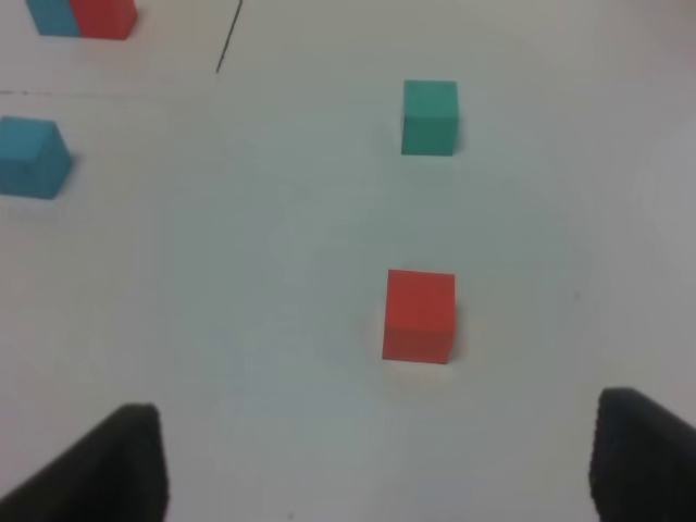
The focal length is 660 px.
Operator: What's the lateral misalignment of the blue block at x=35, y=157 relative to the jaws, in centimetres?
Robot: Left 20.9 centimetres.
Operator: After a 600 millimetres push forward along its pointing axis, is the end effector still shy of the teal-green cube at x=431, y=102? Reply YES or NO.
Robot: NO.
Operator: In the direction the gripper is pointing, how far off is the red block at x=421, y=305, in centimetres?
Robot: About 24.1 centimetres.
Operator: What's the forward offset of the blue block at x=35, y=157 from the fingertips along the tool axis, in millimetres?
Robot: About 361 millimetres.
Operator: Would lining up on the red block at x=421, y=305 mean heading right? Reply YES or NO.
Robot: YES.
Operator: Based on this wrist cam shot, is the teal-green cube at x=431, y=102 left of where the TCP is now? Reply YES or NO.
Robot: NO.
